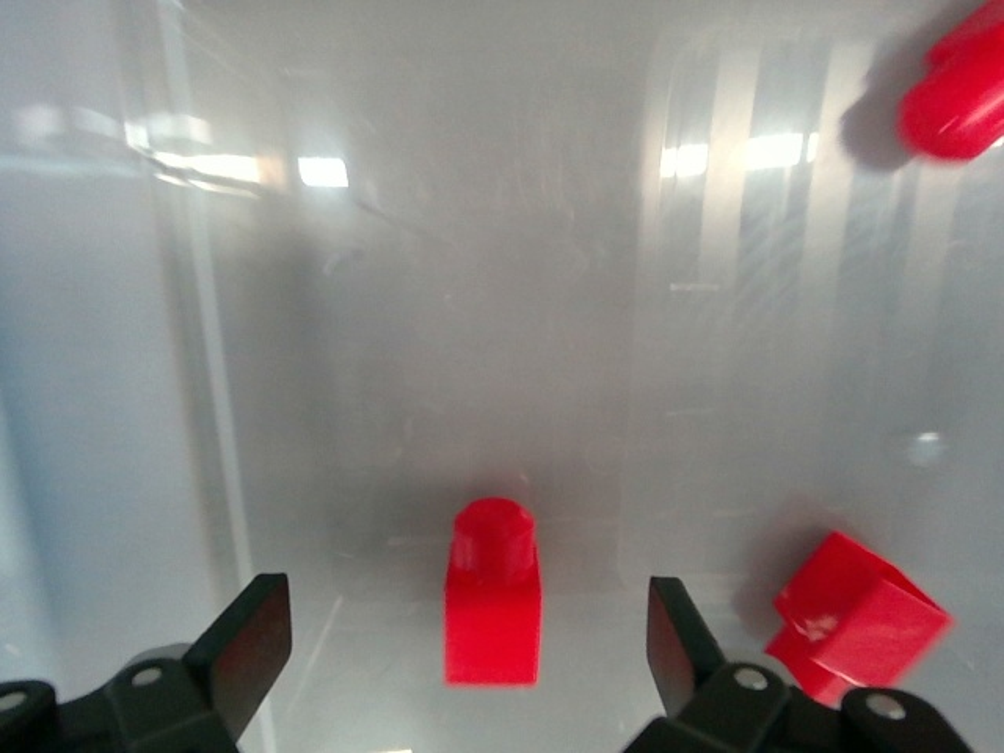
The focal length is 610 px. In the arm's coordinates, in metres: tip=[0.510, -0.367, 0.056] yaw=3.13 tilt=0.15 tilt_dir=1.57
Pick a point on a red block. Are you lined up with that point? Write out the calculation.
Red block: at (494, 593)
Where the gripper would land: (474, 554)
Error right in the image ≈ 0.006 m
Error up in the image ≈ -0.011 m
Image right, in the arm's axes = (cos(yaw), sin(yaw)) = (cos(3.13), sin(3.13)) = (-1.000, 0.012)
Image up, in the arm's axes = (-sin(yaw), cos(yaw)) = (-0.012, -1.000)
Move = error right × image right + error up × image up = 0.006 × (-1.000, 0.012) + (-0.011) × (-0.012, -1.000) = (-0.006, 0.011) m
New position = tip + move = (0.510, -0.367) + (-0.006, 0.011) = (0.504, -0.356) m
Length of the move = √((-0.006)² + 0.011²) = 0.013 m
Lined up (within 0.02 m)? 0.013 < 0.02, so yes
